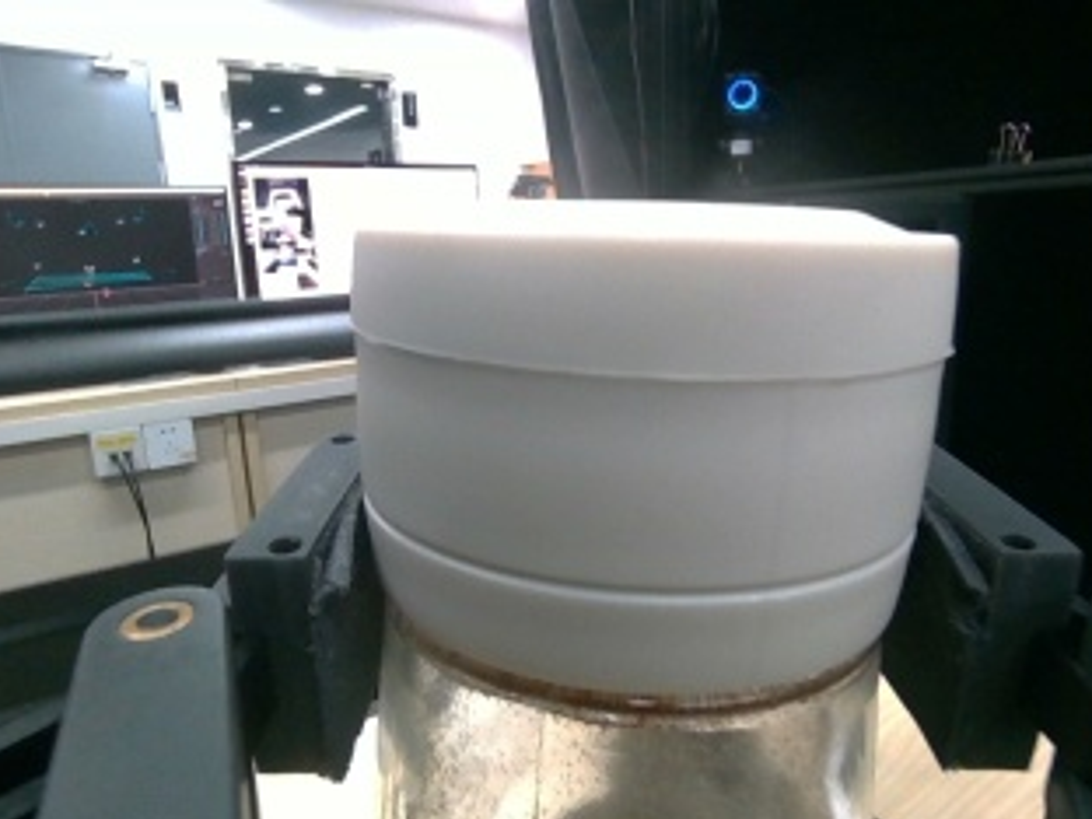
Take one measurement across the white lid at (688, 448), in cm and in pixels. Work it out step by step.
Physical size ≈ 5.2 cm
Opposite edges: (362, 448), (925, 448)
Size in the image = 925 - 362 = 563 px
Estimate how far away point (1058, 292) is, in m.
1.102
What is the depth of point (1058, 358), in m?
1.122
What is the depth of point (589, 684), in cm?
6.6
